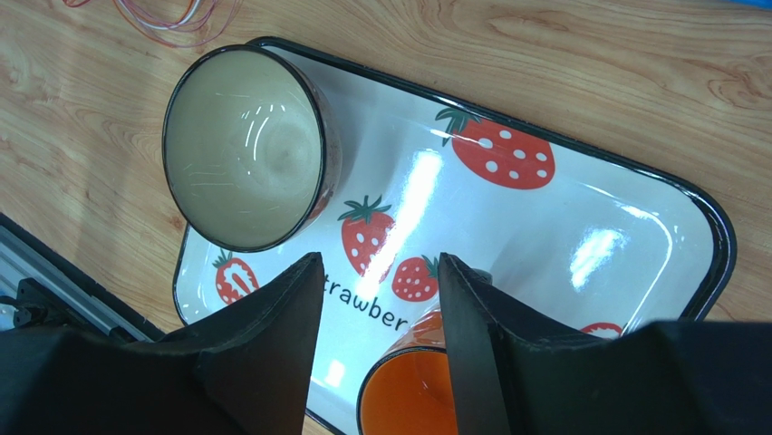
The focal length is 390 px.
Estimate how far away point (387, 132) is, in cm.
27.5
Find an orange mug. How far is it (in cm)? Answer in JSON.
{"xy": [406, 407], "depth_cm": 24.0}
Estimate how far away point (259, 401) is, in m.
0.073
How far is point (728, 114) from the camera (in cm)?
20.6
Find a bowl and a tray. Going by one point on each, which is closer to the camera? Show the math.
Bowl: pixel (250, 151), depth ≈ 30.1 cm
Tray: pixel (599, 237), depth ≈ 23.0 cm
Depths: 23.0 < 30.1
Closer: tray
